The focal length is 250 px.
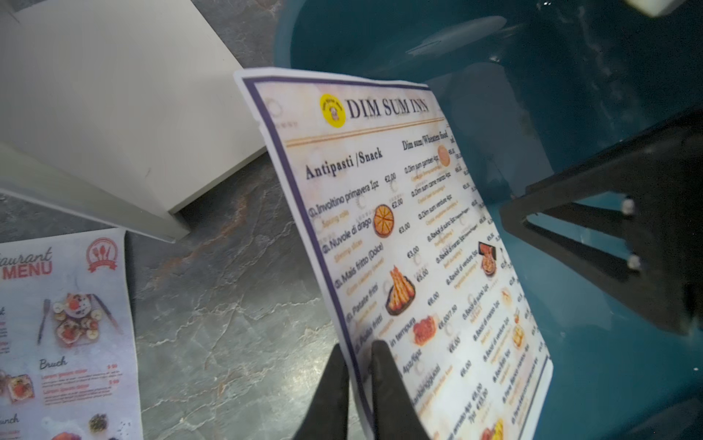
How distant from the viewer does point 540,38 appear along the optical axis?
191 mm

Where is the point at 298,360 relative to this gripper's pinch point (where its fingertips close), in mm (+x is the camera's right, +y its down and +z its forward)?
(-40, 46, 82)

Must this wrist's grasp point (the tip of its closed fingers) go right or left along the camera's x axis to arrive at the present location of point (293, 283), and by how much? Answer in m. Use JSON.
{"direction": "left", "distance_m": 0.044}

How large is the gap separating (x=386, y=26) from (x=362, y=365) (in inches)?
7.07

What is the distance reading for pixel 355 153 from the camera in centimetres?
11.0

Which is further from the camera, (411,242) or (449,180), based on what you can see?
(449,180)

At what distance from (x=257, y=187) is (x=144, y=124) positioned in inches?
3.34

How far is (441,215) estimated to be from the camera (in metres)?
0.147

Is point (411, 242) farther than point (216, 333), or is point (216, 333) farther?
point (216, 333)

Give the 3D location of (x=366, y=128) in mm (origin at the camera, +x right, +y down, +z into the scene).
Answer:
(6, -40, 118)

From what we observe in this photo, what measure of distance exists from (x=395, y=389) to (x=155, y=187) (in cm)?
16.9

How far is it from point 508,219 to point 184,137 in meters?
0.215

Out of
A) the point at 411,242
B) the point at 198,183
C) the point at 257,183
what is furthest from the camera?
the point at 257,183

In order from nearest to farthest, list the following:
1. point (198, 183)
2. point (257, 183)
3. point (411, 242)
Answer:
point (411, 242) → point (198, 183) → point (257, 183)

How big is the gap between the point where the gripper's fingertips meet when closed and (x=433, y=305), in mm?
49

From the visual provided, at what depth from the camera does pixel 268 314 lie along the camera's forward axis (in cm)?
17.8

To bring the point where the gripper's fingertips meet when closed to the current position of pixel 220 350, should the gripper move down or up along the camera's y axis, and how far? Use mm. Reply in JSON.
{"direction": "down", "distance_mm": 38}

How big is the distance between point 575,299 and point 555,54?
0.581ft

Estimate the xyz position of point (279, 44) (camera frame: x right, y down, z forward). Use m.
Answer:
(-0.034, -0.073, 0.112)

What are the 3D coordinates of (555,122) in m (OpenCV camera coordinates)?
(0.157, -0.069, 0.192)

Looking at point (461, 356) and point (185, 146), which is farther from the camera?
point (185, 146)

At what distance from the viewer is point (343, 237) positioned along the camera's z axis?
0.097m

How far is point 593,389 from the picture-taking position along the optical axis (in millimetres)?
186

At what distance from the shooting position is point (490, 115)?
0.622ft

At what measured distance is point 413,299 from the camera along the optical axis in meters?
0.115

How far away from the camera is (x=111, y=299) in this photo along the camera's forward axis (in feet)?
0.559

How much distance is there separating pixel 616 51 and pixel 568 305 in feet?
0.572
